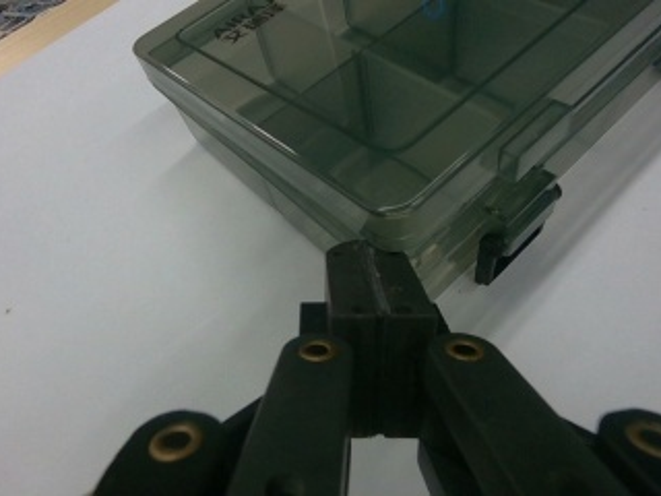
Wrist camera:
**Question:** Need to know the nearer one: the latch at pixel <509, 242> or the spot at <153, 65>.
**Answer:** the latch at pixel <509, 242>

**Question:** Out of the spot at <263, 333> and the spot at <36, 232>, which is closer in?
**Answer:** the spot at <263, 333>

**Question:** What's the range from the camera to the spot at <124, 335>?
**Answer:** approximately 154 mm

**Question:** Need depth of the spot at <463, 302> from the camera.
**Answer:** approximately 131 mm

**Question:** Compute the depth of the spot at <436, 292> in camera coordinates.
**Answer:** approximately 125 mm

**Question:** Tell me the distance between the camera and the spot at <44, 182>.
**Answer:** approximately 205 mm

